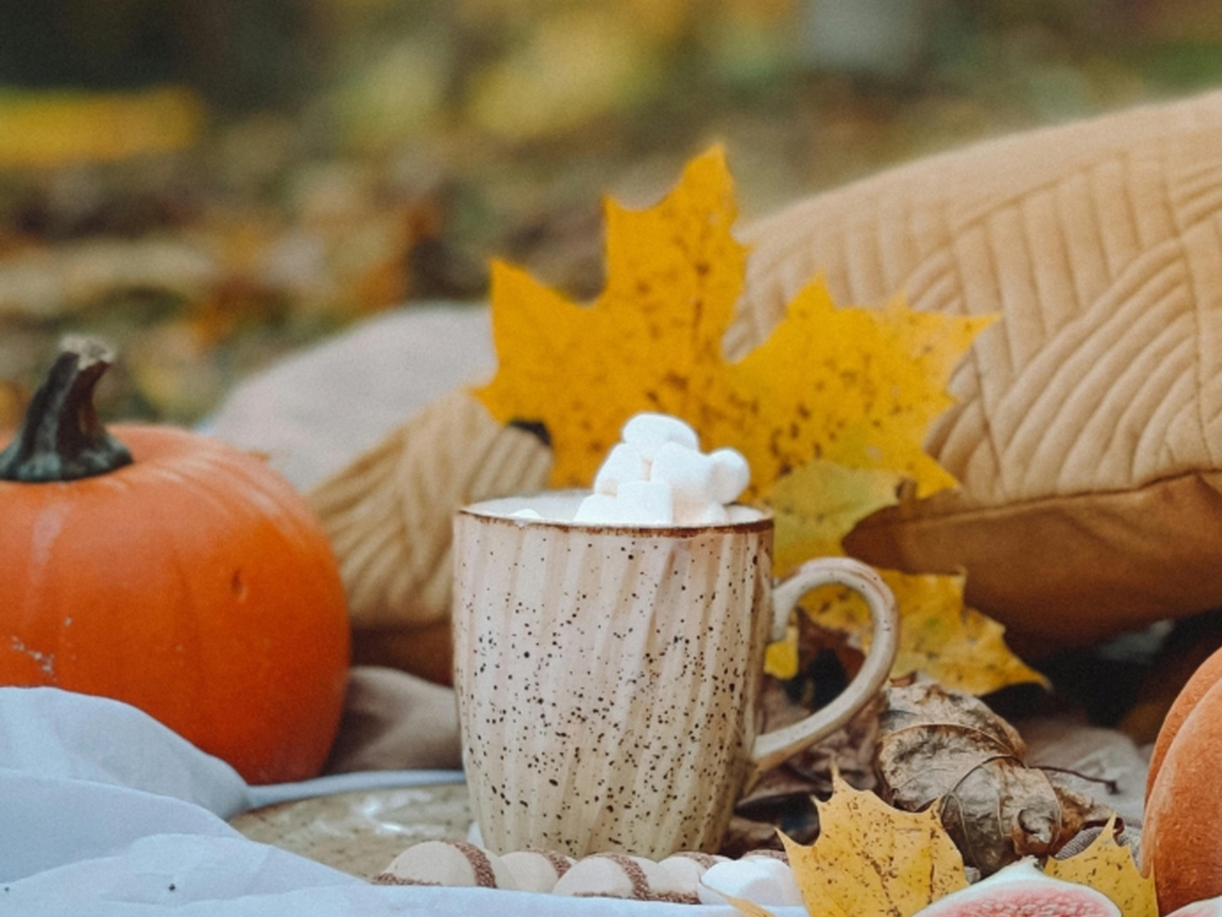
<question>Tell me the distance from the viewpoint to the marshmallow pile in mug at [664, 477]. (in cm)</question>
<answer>64.8 cm</answer>
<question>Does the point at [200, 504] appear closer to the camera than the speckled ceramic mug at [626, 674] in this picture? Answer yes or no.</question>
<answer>No</answer>
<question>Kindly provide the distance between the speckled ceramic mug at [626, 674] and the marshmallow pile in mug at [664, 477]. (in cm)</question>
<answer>5.4 cm</answer>
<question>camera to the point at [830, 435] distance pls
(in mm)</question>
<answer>749 mm</answer>
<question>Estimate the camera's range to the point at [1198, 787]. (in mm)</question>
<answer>569 mm</answer>
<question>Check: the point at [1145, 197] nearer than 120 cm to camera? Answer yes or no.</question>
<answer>Yes</answer>
